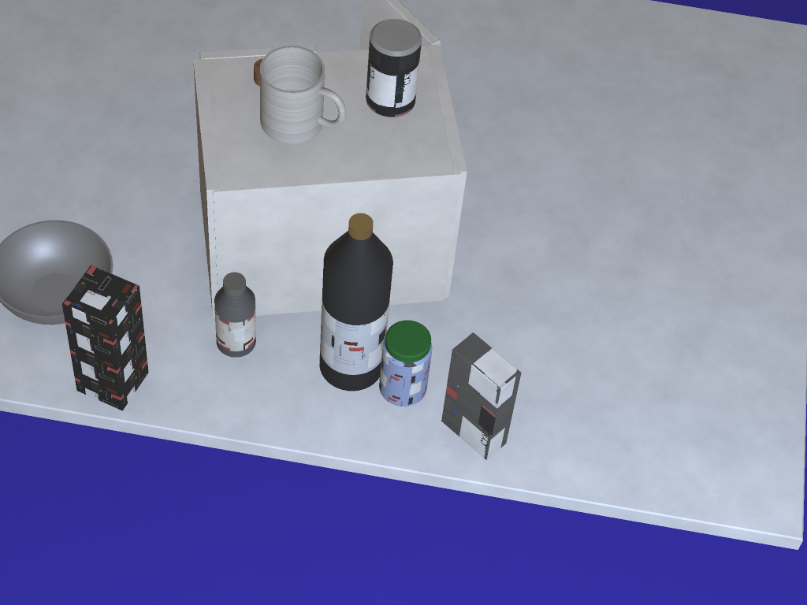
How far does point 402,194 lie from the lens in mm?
2181

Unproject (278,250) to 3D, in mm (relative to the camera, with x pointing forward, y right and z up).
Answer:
(2239, -166, 69)

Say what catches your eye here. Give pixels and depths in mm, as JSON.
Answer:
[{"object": "bowl", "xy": [47, 267], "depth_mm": 2371}]

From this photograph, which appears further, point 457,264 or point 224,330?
point 457,264

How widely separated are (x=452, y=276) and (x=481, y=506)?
697 mm

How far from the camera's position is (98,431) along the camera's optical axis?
9.918 feet

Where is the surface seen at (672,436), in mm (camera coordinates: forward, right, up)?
(2278, 364, -181)

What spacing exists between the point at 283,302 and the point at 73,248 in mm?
309

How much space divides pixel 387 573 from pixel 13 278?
90.3cm

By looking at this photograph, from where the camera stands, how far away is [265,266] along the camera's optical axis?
89.09 inches

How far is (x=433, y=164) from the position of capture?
217.2cm

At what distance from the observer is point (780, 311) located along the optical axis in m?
2.41

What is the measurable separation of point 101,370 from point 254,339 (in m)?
0.23

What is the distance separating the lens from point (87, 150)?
2.51 meters

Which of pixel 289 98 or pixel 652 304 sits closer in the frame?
pixel 289 98

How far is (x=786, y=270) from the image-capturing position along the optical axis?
96.81 inches

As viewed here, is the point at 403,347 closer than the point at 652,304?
Yes

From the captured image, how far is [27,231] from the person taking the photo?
7.698 feet
